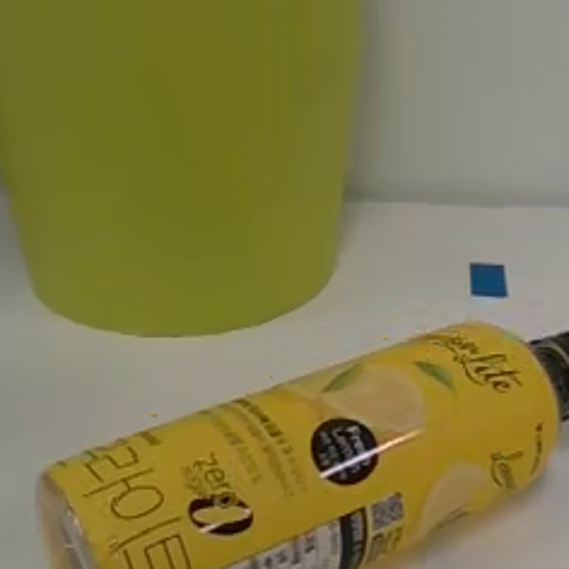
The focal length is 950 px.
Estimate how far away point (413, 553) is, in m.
0.327
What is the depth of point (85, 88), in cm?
36.9
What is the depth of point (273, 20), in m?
0.372
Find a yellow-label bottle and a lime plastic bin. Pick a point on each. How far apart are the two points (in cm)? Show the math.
Yellow-label bottle: pixel (160, 546), depth ≈ 24.6 cm
Lime plastic bin: pixel (160, 32), depth ≈ 35.5 cm
Gap across the image ≈ 17.2 cm
Depth gap = 35.5 − 24.6 = 10.9 cm
Total distance = √(gap across the image² + depth gap²) = √(17.2² + 10.9²) = 20.4 cm
